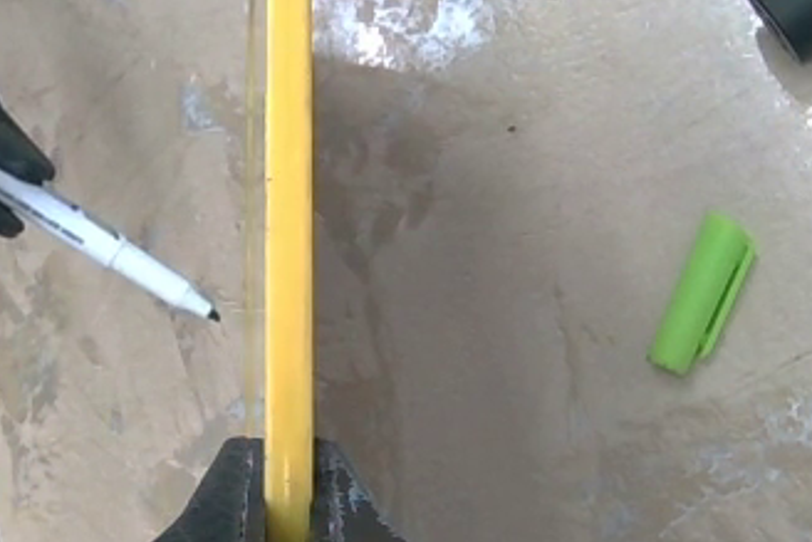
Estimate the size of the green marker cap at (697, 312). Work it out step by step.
Real size ≈ 4.1 cm
Endpoints: (673, 372), (735, 224)
Size in pixels = √((735 - 673)² + (372 - 224)²) = 160 px
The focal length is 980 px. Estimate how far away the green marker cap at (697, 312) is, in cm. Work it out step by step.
Distance = focal length · real size / size in pixels = 980 · 4.1 / 160 = 25.1 cm
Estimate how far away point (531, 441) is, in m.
0.28
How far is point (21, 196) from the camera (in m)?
0.25
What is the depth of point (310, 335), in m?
0.11
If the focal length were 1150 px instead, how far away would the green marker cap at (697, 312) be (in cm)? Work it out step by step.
Distance = focal length · real size / size in pixels = 1150 · 4.1 / 160 = 29.5 cm
